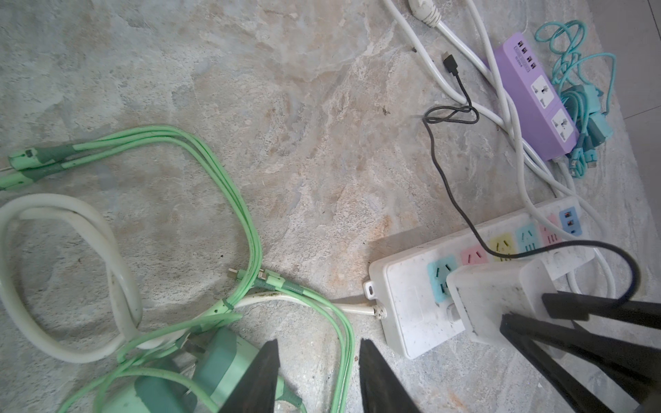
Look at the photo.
(1) Which way must the camera pan, right or left, for the purple power strip to leave the frame without ever passing the middle?
Solution: Left
(2) If I nudge the purple power strip horizontally to decrease its separation from the gripper, does it move right or left?
Solution: Left
